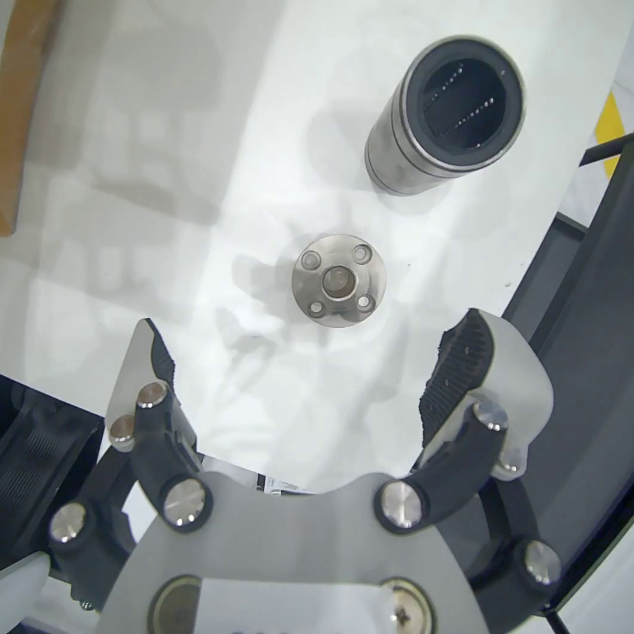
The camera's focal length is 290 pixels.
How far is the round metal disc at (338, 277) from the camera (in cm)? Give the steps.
Actual size ≈ 5.5 cm
Opposite edges: (338, 234), (338, 327)
Apparent size = 327 - 234 = 93 px
Depth = focal length · actual size / apparent size = 290 · 5.5 / 93 = 17.2 cm
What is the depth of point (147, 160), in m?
0.176
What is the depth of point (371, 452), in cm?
22.0
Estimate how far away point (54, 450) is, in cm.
49.0
